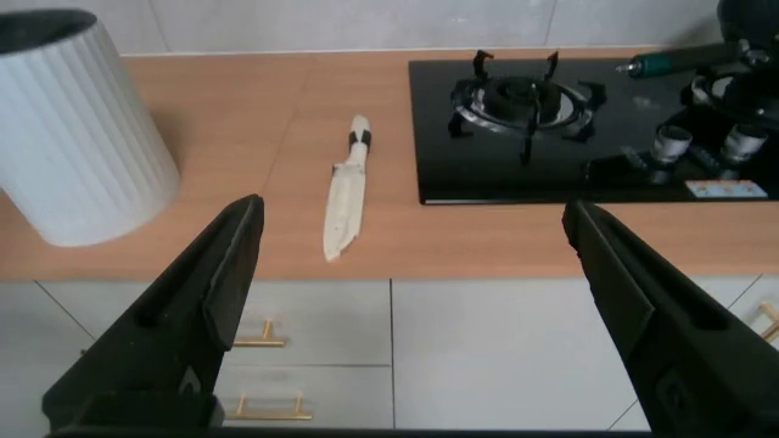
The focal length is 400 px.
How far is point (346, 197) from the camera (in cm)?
47.0
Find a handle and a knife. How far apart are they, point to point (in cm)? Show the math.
Handle: at (269, 341), depth ≈ 51.2 cm
Knife: at (347, 183), depth ≈ 48.9 cm
Offset in the image plane ≈ 22.8 cm
Depth offset = 51.2 − 48.9 = 2.3 cm
Straight-line distance = √(offset in the image plane² + depth offset²) = √(22.8² + 2.3²) = 22.9 cm
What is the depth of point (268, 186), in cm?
51.1
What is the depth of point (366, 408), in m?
0.771
